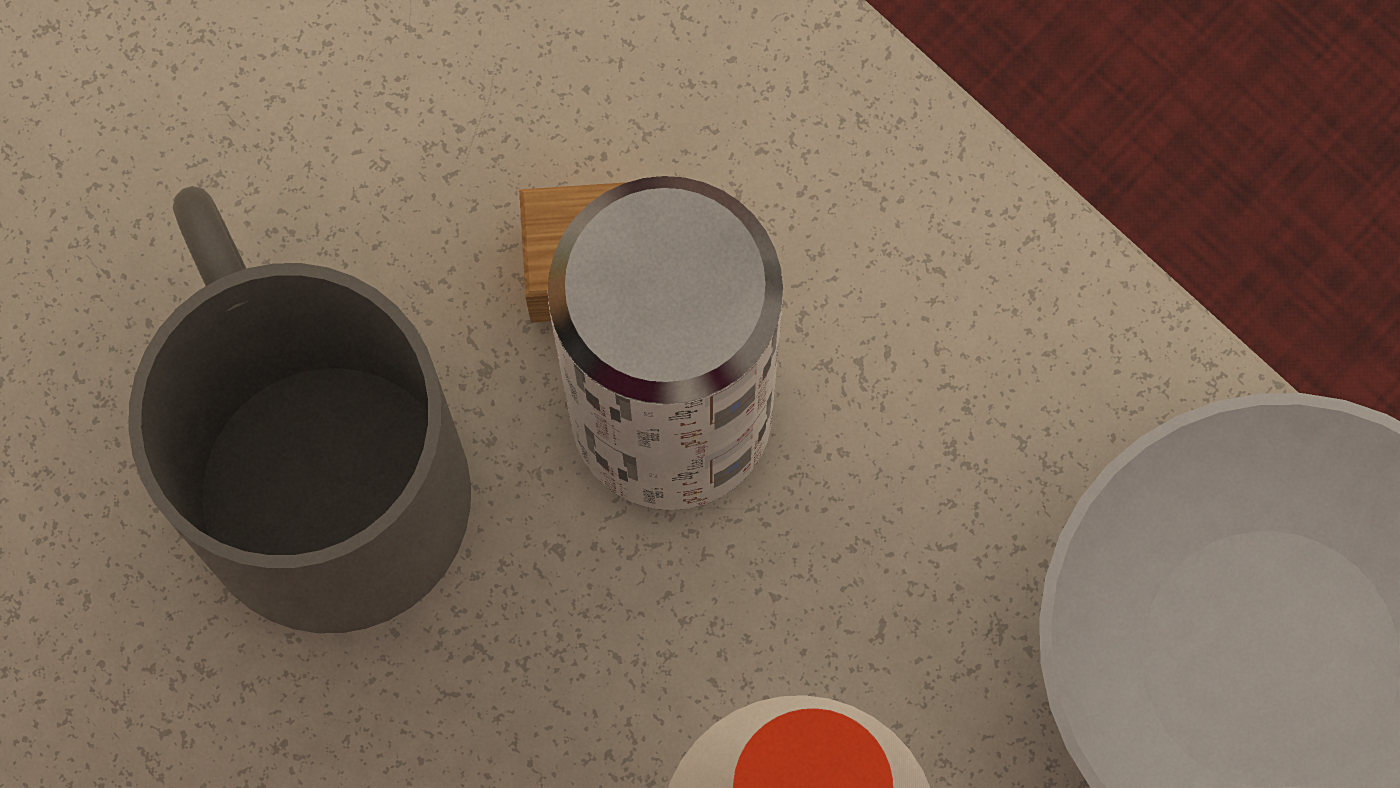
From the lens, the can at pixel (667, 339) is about 72.8 centimeters away.
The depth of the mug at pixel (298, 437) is 85.7 centimeters.
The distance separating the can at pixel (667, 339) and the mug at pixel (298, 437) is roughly 16.3 centimeters.
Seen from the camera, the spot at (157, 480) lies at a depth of 76.4 centimeters.
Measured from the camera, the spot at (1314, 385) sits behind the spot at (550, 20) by 67.3 centimeters.
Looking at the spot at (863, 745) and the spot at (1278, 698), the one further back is the spot at (1278, 698).
